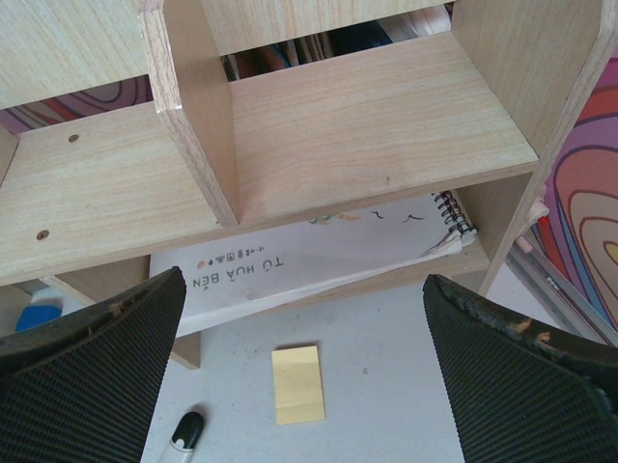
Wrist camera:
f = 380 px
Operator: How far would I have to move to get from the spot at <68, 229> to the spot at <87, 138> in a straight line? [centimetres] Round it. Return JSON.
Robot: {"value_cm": 9}
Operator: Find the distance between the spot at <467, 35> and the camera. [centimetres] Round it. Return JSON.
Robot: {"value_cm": 27}
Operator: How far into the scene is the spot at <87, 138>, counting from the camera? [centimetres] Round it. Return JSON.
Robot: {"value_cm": 30}
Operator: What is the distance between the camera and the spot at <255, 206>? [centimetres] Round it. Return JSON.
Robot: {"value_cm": 24}
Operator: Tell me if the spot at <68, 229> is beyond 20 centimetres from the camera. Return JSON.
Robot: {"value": true}
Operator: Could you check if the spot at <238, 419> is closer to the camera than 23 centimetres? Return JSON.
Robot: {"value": false}
